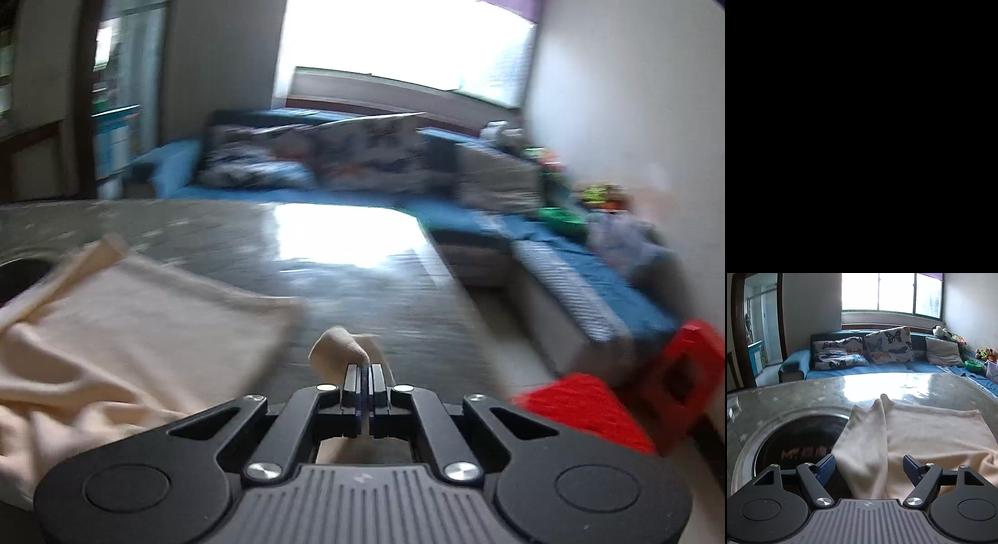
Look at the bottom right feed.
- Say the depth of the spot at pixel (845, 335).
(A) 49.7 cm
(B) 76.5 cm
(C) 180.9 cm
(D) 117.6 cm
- C
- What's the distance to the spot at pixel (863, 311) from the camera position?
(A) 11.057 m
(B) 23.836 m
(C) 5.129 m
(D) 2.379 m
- D
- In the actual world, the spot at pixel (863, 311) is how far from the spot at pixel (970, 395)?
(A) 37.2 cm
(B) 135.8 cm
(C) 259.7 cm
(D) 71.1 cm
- C
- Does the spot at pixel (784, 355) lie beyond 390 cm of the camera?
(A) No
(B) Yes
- A
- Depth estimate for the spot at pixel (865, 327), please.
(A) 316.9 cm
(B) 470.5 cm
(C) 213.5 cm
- C
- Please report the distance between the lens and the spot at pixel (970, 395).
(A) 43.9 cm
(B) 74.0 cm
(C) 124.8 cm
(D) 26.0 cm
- A
